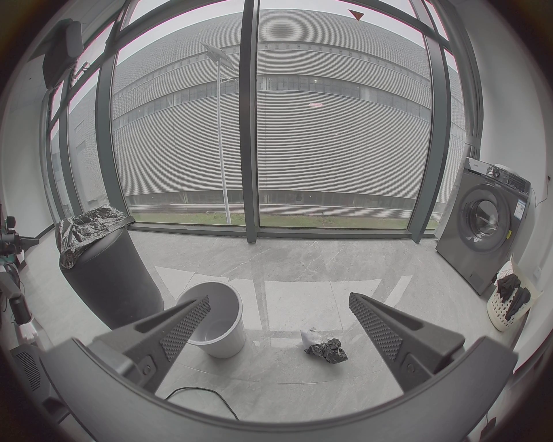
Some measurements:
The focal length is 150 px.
Which is at less depth: the point at (204, 347) or the point at (294, 346)?
point at (204, 347)
Which one is closer up, the point at (322, 355) or the point at (203, 196)?
point at (322, 355)
Need depth of the point at (364, 250) from the camera. In cm, please. Number only.
98.3
depth from camera for the point at (307, 102)
In cm, please. Number only.
76.3
Depth reading at the point at (175, 194), in cm? Number only.
108.7
